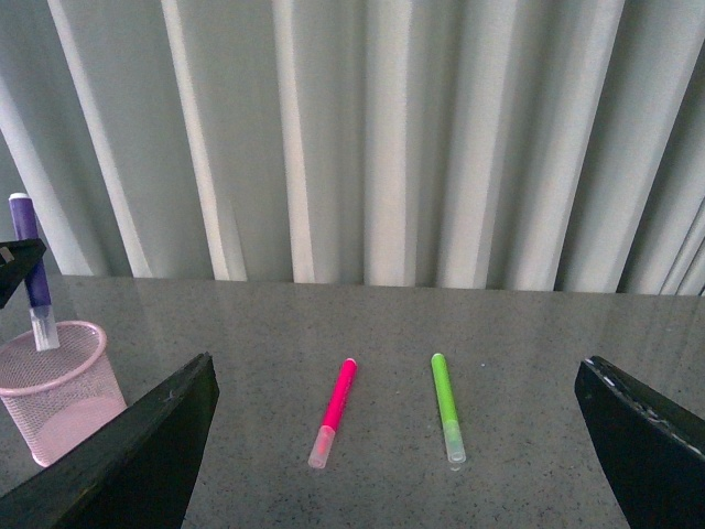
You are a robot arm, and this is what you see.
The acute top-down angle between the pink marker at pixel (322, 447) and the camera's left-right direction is 77 deg.
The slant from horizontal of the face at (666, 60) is 86 deg.
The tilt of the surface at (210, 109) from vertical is 3 deg.
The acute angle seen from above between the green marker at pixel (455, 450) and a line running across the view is 89 deg.
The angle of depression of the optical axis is 28 deg.
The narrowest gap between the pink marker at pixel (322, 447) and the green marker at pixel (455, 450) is 3.3 inches.
